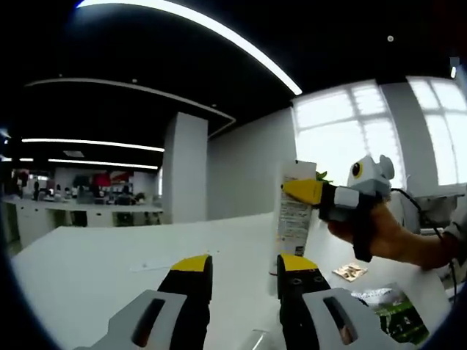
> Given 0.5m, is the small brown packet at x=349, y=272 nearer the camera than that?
Yes.
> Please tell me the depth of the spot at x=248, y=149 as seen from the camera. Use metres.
Approximately 3.30m.
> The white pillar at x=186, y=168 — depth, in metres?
It's 2.87m away.
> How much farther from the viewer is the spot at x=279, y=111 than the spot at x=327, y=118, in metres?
0.71m more distance.
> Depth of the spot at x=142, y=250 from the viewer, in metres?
I'd estimate 0.40m.
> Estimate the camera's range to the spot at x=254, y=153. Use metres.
3.18m from the camera.
